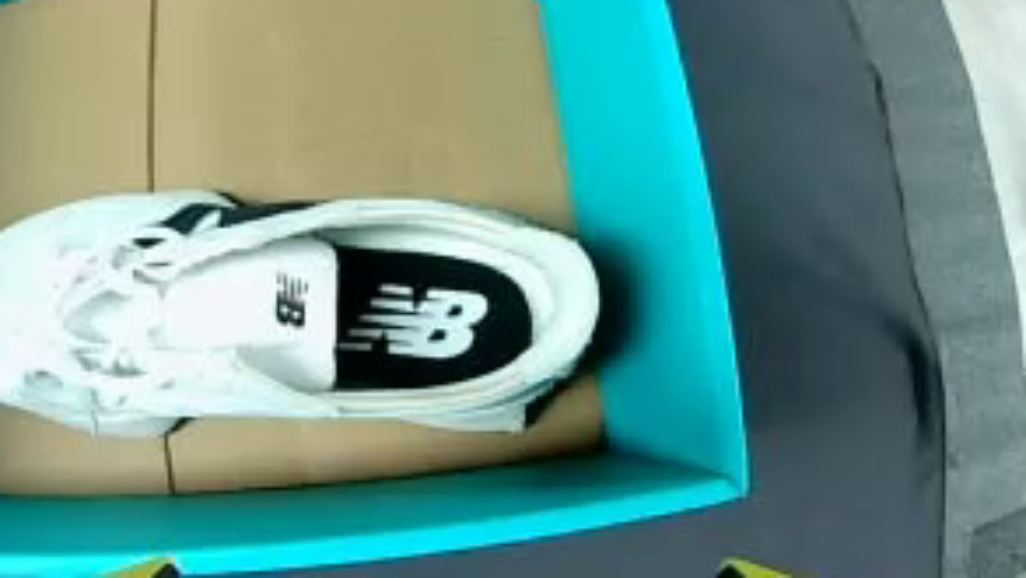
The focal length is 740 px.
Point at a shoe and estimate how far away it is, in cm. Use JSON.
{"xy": [113, 317], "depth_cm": 25.5}
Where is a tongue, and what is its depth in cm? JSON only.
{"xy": [264, 303], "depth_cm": 25.5}
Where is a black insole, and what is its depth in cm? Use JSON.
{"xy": [425, 320], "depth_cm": 30.2}
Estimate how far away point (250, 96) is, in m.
0.35
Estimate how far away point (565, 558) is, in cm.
34.6
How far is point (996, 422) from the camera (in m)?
0.38
